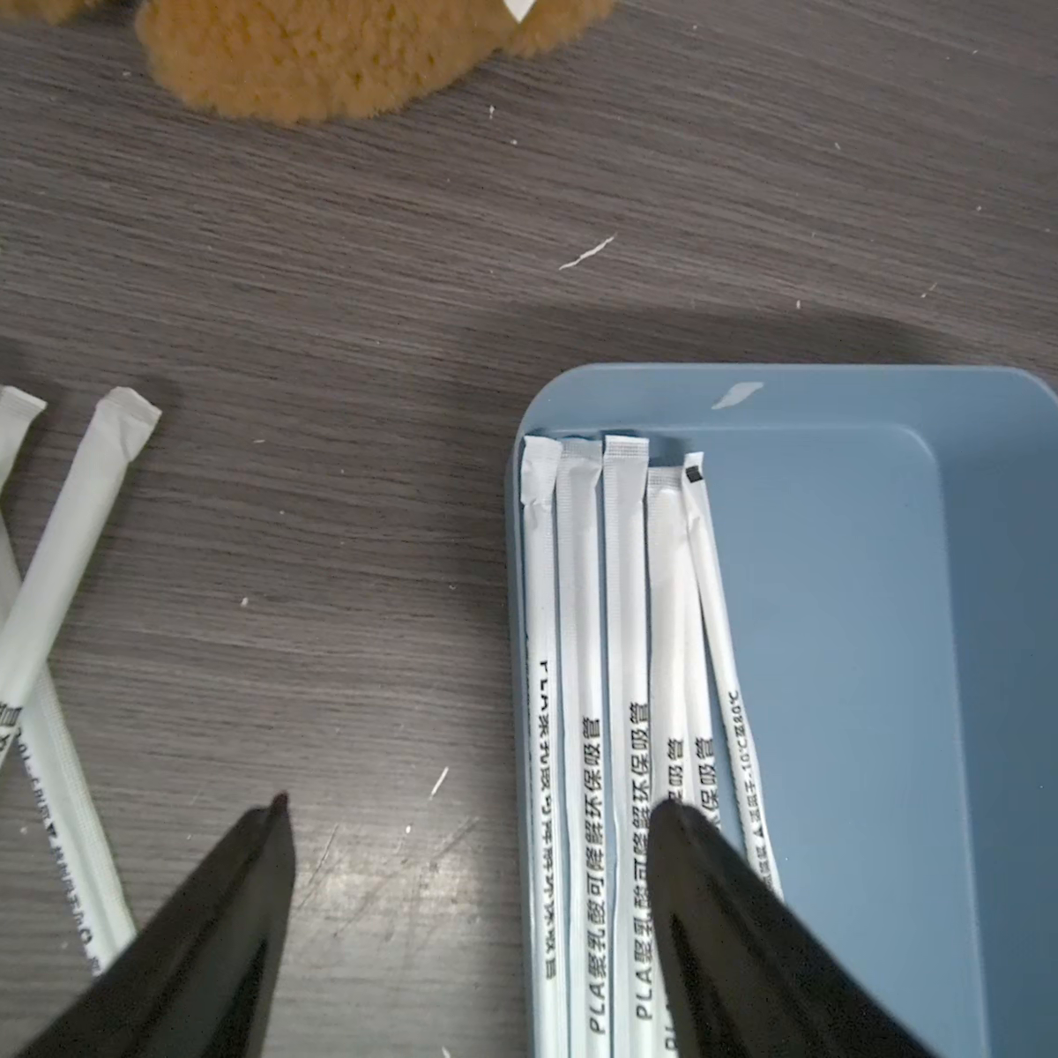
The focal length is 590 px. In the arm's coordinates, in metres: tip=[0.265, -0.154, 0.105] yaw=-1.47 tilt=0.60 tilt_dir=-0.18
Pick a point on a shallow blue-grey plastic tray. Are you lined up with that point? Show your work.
Shallow blue-grey plastic tray: at (893, 482)
Where the gripper would land, going straight down: (398, 717)
Gap right in the image ≈ 0.180 m
Gap up in the image ≈ 0.073 m
Image right, in the arm's axes = (cos(yaw), sin(yaw)) = (cos(-1.47), sin(-1.47)) = (0.101, -0.995)
Image up, in the arm's axes = (-sin(yaw), cos(yaw)) = (0.995, 0.101)
Move = gap right · image right + gap up · image up = 0.180 · (0.101, -0.995) + 0.073 · (0.995, 0.101) = (0.091, -0.172) m
Goal = tip + move = (0.265, -0.154) + (0.091, -0.172) = (0.356, -0.326) m
Distance to move = √(0.091² + (-0.172)²) = 0.195 m
Lined up (within 0.02 m)? 0.195 ≥ 0.02, so no
